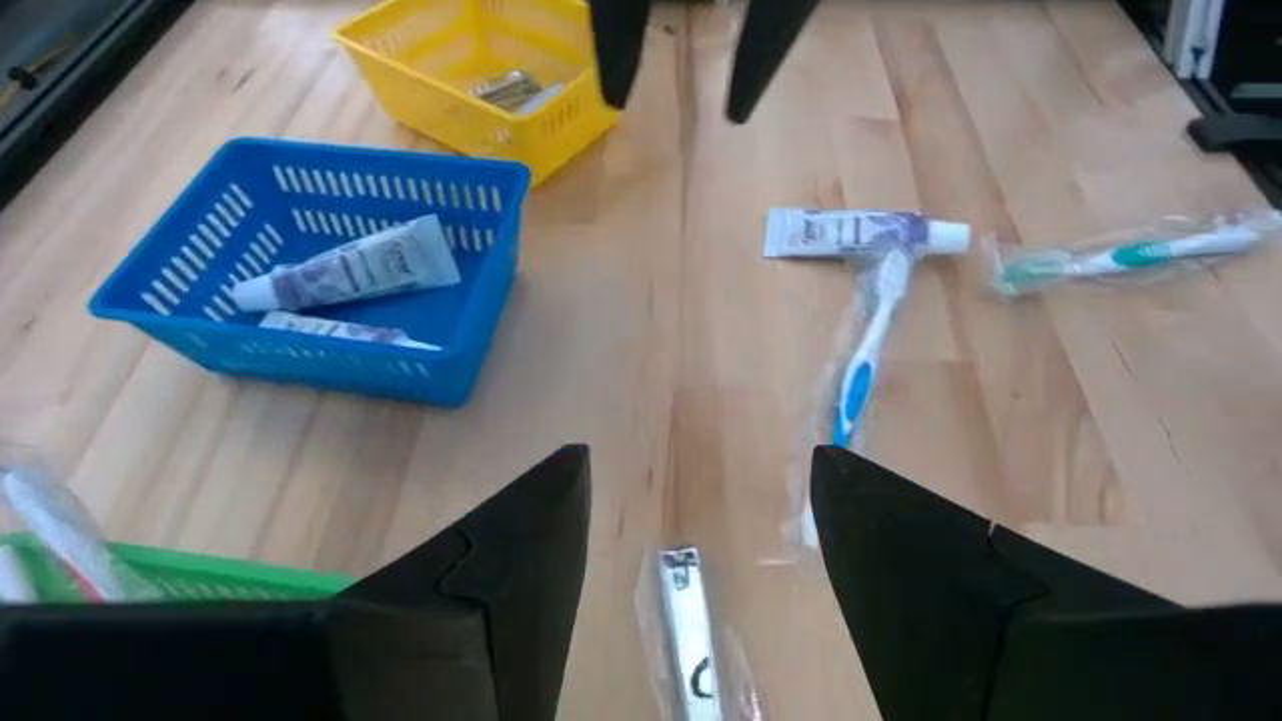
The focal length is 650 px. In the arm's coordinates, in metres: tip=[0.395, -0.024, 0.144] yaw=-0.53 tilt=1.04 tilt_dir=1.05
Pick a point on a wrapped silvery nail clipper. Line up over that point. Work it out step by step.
Wrapped silvery nail clipper: at (684, 639)
Where the gripper would land: (679, 689)
Error right in the picture ≈ 0.003 m
Error up in the picture ≈ 0.015 m
Picture right, in the arm's axes = (cos(yaw), sin(yaw)) = (cos(-0.53), sin(-0.53)) = (0.863, -0.506)
Picture up, in the arm's axes = (-sin(yaw), cos(yaw)) = (0.506, 0.863)
Move = error right · picture right + error up · picture up = 0.003 · (0.863, -0.506) + 0.015 · (0.506, 0.863) = (0.010, 0.011) m
Goal = tip + move = (0.395, -0.024) + (0.010, 0.011) = (0.405, -0.013) m
Length of the move = √(0.010² + 0.011²) = 0.015 m
Lined up to begin with (within 0.02 m)? 0.015 < 0.02, so yes
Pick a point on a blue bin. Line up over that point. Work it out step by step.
Blue bin: at (221, 329)
Where the gripper would land: (679, 689)
Error right in the picture ≈ -0.173 m
Error up in the picture ≈ 0.112 m
Picture right, in the arm's axes = (cos(yaw), sin(yaw)) = (cos(-0.53), sin(-0.53)) = (0.863, -0.506)
Picture up, in the arm's axes = (-sin(yaw), cos(yaw)) = (0.506, 0.863)
Move = error right · picture right + error up · picture up = -0.173 · (0.863, -0.506) + 0.112 · (0.506, 0.863) = (-0.093, 0.184) m
Goal = tip + move = (0.395, -0.024) + (-0.093, 0.184) = (0.302, 0.160) m
Length of the move = √((-0.093)² + 0.184²) = 0.206 m
Lined up to begin with (within 0.02 m)? 0.206 ≥ 0.02, so no
